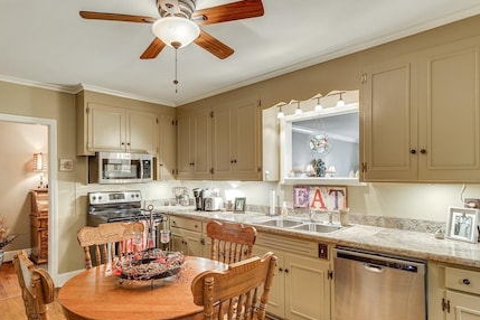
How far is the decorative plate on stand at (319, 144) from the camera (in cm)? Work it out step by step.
Edge pixels: (308, 145), (330, 145)
True span ~ 24.4 cm
Span in pixels = 330 - 308 = 22 px
Focal length ~ 310 px
Depth = focal length * true span / span in pixels = 310 * 24.4 / 22 = 343.8 cm
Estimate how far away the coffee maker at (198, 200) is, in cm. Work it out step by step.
Edge pixels: (198, 187), (198, 210)
True span ~ 31.7 cm
Span in pixels = 210 - 187 = 23 px
Depth = focal length * true span / span in pixels = 310 * 31.7 / 23 = 427.3 cm
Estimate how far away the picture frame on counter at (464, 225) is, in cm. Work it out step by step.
Edge pixels: (462, 207), (462, 241)
True span ~ 24.5 cm
Span in pixels = 241 - 207 = 34 px
Depth = focal length * true span / span in pixels = 310 * 24.5 / 34 = 223.4 cm
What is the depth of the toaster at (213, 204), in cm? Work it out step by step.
Edge pixels: (203, 203), (223, 203)
True span ~ 28.1 cm
Span in pixels = 223 - 203 = 20 px
Depth = focal length * true span / span in pixels = 310 * 28.1 / 20 = 435.6 cm
